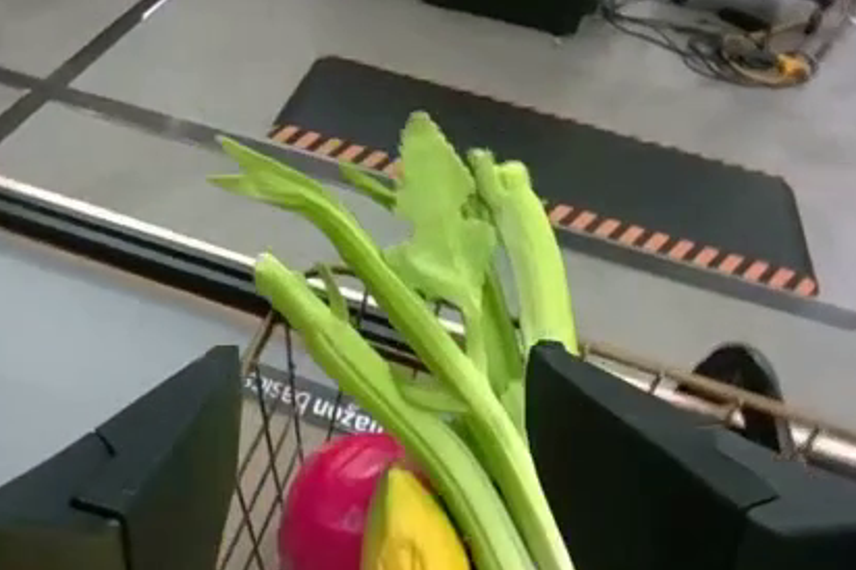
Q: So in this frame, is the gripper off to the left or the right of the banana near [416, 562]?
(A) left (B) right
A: A
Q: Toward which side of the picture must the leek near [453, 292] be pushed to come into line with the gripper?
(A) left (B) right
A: A
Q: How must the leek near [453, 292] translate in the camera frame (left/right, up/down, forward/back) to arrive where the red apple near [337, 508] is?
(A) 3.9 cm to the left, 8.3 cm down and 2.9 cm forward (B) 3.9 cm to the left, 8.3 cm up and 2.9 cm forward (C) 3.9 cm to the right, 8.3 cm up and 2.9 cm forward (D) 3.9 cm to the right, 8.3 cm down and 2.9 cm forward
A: A
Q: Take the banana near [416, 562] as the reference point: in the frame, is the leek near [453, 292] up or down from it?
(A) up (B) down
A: A
